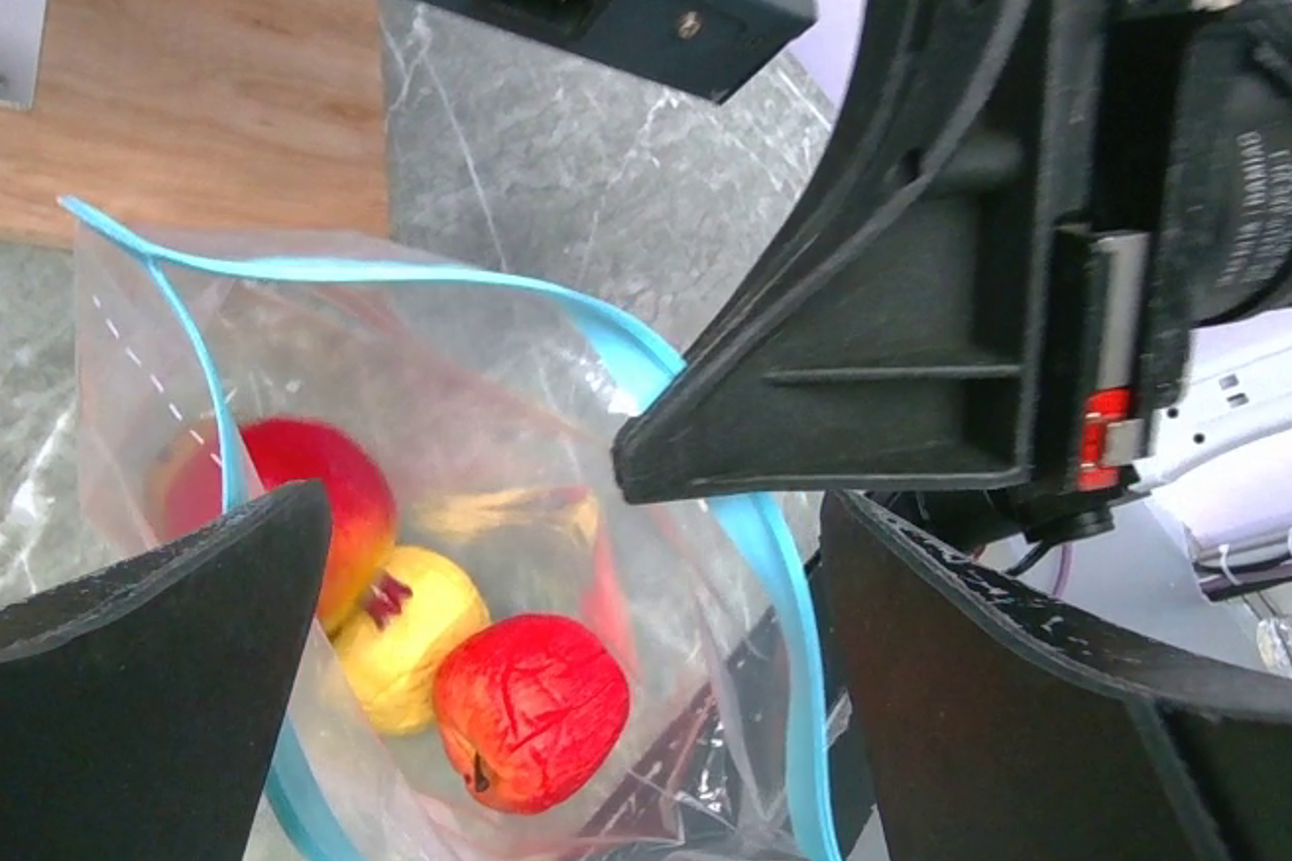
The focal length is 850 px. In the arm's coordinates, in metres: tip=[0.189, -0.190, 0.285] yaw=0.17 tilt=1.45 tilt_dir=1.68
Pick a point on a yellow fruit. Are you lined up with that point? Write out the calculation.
Yellow fruit: pixel (392, 645)
Going straight down, the gripper lands at: (281, 738)
Gap right in the picture ~ 0.015 m
Gap up in the picture ~ 0.019 m
Picture right, in the arm's axes = (cos(yaw), sin(yaw)) = (cos(0.17), sin(0.17)) = (0.986, 0.169)
Picture up, in the arm's axes = (-sin(yaw), cos(yaw)) = (-0.169, 0.986)
Move = gap right * picture right + gap up * picture up = 0.015 * (0.986, 0.169) + 0.019 * (-0.169, 0.986) = (0.012, 0.021) m
Target = tip + move = (0.189, -0.190) + (0.012, 0.021) = (0.201, -0.169) m
Length of the move = sqrt(0.012**2 + 0.021**2) = 0.024 m
Lined up (within 0.02 m)? 0.024 >= 0.02, so no
